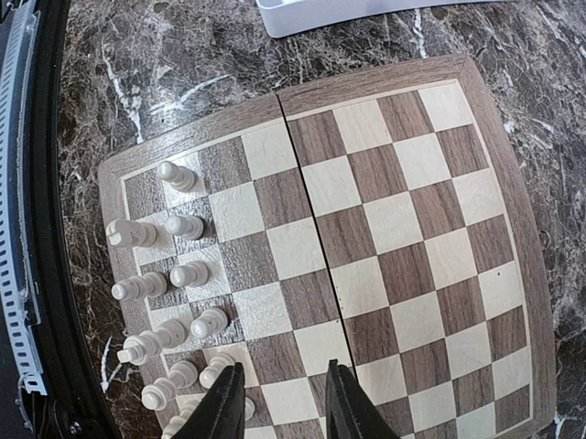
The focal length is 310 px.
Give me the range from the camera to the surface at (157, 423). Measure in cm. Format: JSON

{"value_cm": 20.6}

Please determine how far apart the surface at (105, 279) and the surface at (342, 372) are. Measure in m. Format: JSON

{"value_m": 0.211}

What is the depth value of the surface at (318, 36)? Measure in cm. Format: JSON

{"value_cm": 21.7}

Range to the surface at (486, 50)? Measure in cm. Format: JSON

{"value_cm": 19.8}

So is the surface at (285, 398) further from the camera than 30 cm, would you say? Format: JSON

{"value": false}

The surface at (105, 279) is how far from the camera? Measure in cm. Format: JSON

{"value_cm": 22.2}

